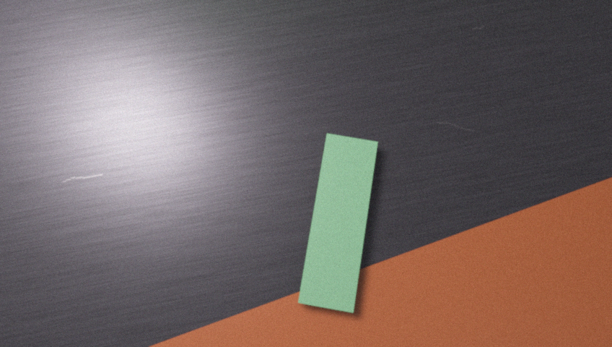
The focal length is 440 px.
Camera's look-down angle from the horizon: 78°
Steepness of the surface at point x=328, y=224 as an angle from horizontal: 0°
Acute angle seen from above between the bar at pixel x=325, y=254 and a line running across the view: 80°
